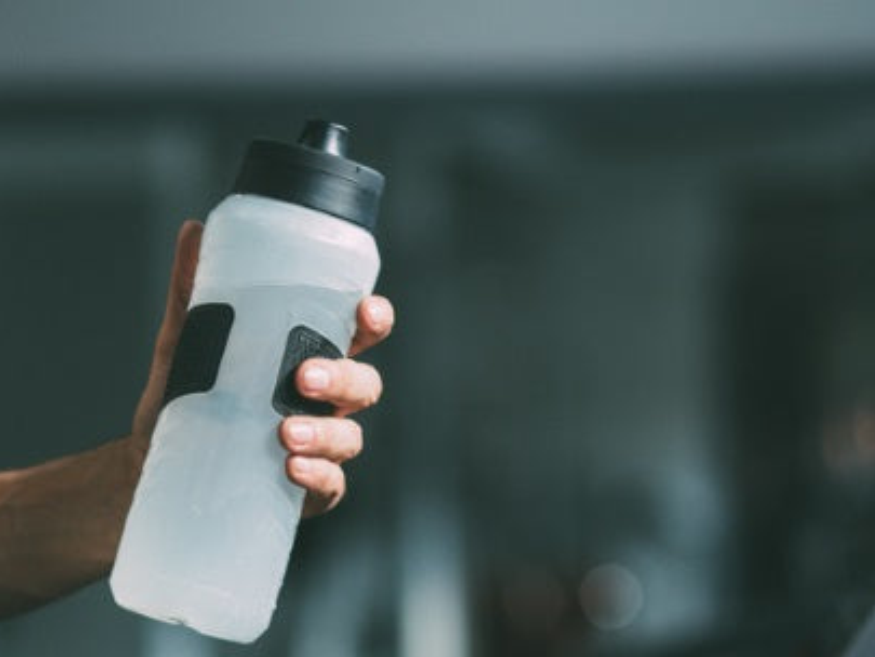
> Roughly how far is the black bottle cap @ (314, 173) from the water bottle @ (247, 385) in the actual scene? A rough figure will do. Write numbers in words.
ten centimetres
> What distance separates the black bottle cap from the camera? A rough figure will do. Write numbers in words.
one hundred fifty-two centimetres
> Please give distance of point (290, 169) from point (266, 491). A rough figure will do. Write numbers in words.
fifteen centimetres
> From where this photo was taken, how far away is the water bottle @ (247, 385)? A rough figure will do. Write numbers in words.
one hundred fifty-four centimetres
